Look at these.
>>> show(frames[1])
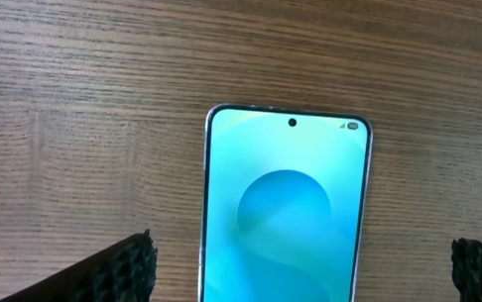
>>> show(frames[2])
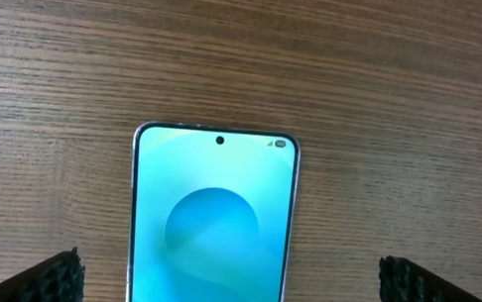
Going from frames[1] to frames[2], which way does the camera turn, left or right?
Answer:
Right.
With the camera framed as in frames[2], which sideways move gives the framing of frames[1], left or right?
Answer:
Left.
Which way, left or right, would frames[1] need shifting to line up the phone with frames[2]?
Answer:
Left.
